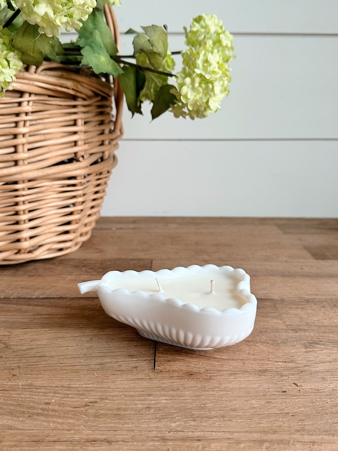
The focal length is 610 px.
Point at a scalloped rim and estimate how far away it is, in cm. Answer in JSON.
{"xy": [191, 271], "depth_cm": 56.4}
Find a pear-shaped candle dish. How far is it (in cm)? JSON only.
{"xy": [185, 316], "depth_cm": 48.5}
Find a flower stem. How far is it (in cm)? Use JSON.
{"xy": [141, 67], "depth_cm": 64.6}
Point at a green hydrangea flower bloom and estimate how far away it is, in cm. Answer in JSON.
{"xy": [204, 68], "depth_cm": 60.2}
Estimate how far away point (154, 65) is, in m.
0.63
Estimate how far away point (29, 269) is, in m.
0.68
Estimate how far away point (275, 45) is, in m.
0.88
